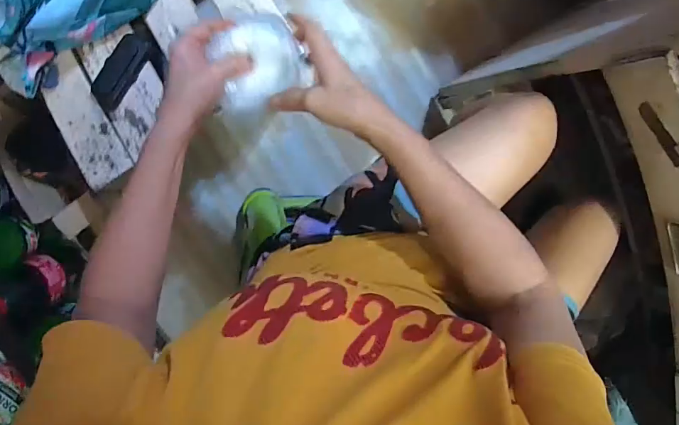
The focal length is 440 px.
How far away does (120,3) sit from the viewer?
0.488 metres

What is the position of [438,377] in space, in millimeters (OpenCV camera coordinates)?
(59, 96, 238)

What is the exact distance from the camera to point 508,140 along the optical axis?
502mm

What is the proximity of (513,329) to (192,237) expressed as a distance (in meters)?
0.755

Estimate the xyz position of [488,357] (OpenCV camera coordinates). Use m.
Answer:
(0.094, 0.090, 0.249)

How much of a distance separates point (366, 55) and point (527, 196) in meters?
0.526

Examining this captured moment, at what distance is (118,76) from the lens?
0.538 metres

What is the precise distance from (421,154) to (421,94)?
62.2 cm

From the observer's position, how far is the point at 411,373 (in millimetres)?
241

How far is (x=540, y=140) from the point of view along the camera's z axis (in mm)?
501

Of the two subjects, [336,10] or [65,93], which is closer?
[65,93]

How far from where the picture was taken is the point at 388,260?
429mm

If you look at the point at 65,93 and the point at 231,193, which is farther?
the point at 231,193

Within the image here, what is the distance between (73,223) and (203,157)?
1.047ft

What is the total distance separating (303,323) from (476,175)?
32.8cm

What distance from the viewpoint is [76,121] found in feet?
1.762

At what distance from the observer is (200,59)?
0.387 meters

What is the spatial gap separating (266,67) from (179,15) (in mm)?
227

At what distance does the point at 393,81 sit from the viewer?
3.059ft

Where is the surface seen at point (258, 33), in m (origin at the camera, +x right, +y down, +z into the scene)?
(-0.082, -0.185, 0.419)
